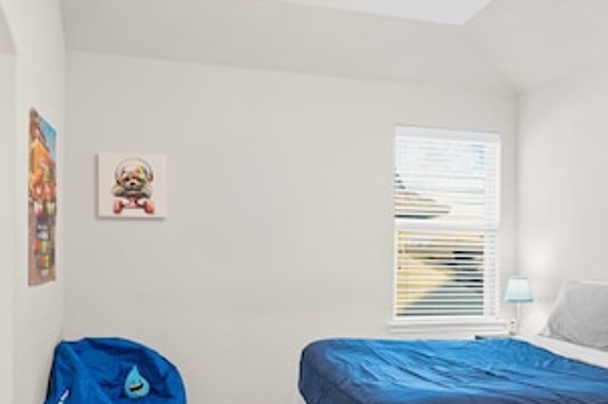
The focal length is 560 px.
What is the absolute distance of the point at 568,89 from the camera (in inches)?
161

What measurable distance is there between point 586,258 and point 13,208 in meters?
3.52

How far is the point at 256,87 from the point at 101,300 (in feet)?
6.15

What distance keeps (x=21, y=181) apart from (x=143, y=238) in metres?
1.26

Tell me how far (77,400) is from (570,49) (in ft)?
12.7

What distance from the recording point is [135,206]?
3915mm

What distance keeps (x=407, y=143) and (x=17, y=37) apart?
2.85 metres

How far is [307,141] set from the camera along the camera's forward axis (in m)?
4.28

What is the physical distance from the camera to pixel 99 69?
3.99 m

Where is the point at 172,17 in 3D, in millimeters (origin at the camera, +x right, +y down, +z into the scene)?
(-847, -1182, 3851)

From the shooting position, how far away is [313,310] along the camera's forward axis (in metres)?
4.16

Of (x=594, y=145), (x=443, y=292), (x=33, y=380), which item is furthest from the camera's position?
(x=443, y=292)

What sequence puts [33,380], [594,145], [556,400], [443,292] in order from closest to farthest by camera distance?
[556,400], [33,380], [594,145], [443,292]

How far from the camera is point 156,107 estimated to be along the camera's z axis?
13.3 ft

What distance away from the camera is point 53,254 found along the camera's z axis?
11.1 ft

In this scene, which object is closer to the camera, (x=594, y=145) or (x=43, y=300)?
(x=43, y=300)

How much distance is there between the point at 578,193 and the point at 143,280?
10.3 feet

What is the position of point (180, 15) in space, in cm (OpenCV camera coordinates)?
(-79, -119, 385)

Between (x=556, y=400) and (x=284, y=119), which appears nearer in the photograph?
(x=556, y=400)

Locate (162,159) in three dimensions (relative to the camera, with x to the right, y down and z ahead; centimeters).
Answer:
(-98, -27, 399)

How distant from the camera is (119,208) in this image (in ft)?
12.7

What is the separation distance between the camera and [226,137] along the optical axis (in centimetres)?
414
